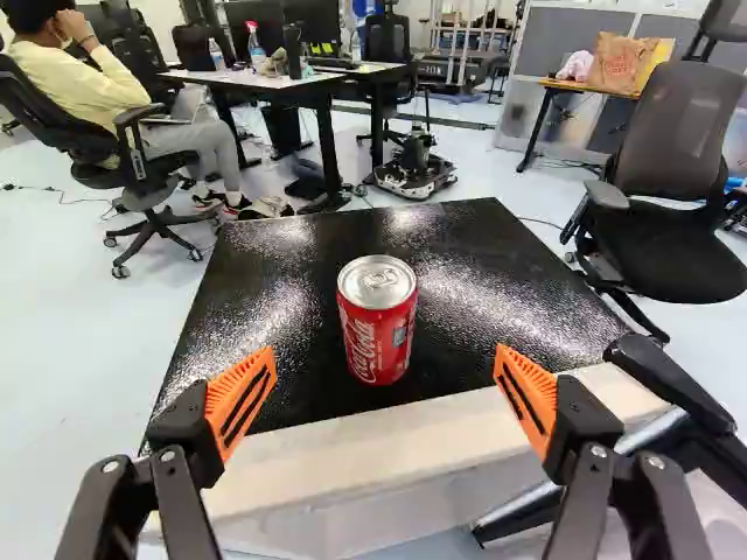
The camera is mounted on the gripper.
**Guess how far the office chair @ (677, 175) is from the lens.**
103.3 centimetres

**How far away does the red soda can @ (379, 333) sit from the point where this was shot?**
19.1 centimetres

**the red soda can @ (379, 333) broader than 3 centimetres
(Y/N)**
Y

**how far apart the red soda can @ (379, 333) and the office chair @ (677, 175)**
148.8 centimetres

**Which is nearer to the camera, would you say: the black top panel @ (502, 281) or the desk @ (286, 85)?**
the black top panel

